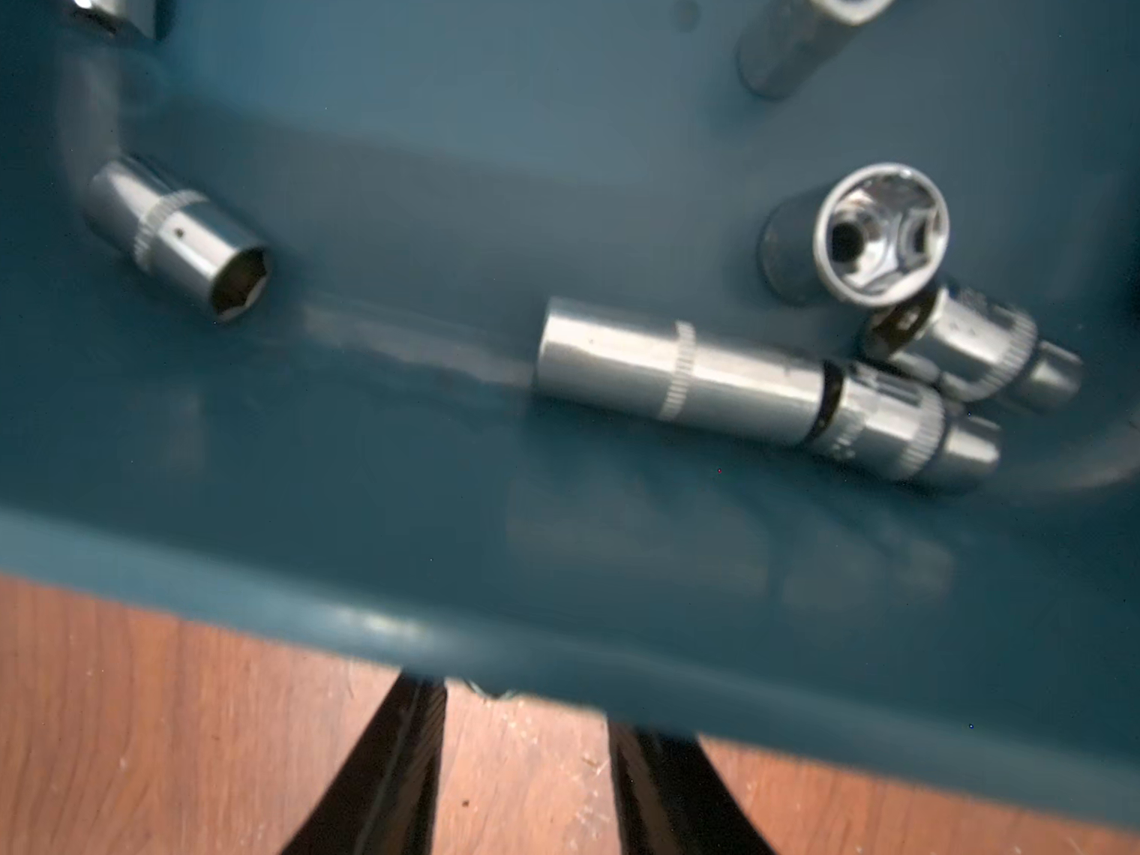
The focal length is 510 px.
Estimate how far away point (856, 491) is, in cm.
8.9
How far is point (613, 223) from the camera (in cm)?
9.7
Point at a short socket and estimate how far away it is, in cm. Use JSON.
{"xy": [181, 238], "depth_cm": 9.0}
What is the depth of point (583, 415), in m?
0.10
